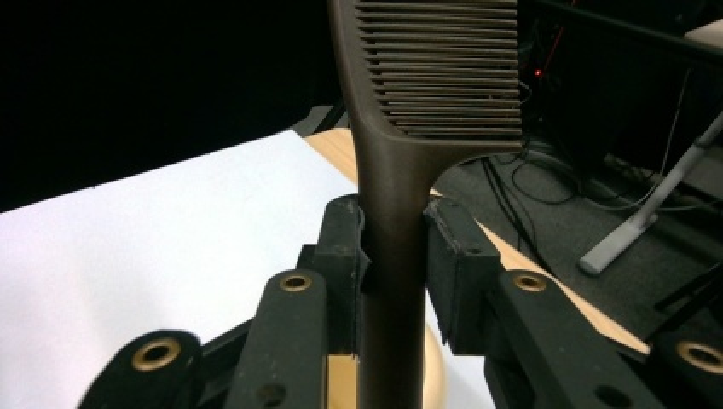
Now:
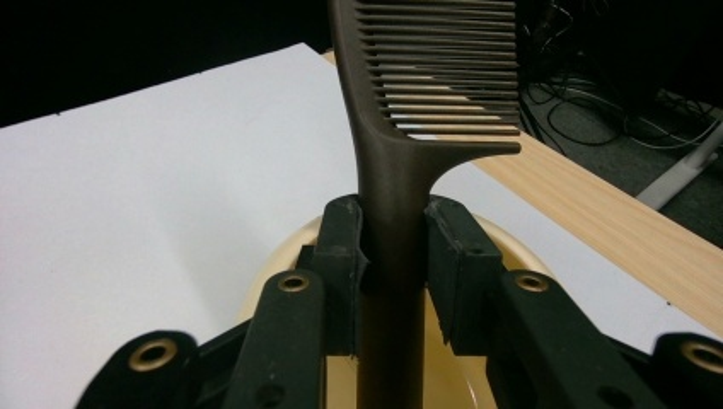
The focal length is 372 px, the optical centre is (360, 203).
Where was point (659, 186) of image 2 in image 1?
[607, 243]
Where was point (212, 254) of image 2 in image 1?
[216, 308]
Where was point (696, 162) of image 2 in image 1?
[639, 222]
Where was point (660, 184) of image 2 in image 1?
[609, 242]
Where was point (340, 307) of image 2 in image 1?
on the gripper
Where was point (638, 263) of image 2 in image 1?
hidden
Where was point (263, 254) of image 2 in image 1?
[255, 309]
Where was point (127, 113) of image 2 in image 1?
[148, 188]
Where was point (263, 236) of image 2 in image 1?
[255, 294]
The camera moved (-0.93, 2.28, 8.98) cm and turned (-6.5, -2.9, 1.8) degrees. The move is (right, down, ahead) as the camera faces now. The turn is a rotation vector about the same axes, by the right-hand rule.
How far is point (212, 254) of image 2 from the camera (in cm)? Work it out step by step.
Match in image 1: (216, 308)
Lens distortion: small
Corrected for the turn = (216, 308) rotated by (6.5, 2.9, -1.8) degrees = (243, 266)
Disparity in x = 243 - 212 = 31 px
Pixels from centre = 243 - 360 = -117 px
Depth = (focal length * move right - pixels from centre * move ahead) / disparity = (372 * (-0.93) - (-117) * 8.98) / 31 = (-345.96 - (-1050.66)) / 31 = 704.7 / 31 = 22.7 cm
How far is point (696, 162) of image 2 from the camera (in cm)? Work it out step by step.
Match in image 1: (639, 222)
Lens distortion: small
Corrected for the turn = (639, 222) rotated by (6.5, 2.9, -1.8) degrees = (670, 170)
Disparity in x = 670 - 696 = -26 px
Pixels from centre = 670 - 360 = 310 px
Depth = (focal length * move right - pixels from centre * move ahead) / disparity = (372 * (-0.93) - 310 * 8.98) / (-26) = (-345.96 - 2783.8) / (-26) = -3129.76 / (-26) = 120.4 cm
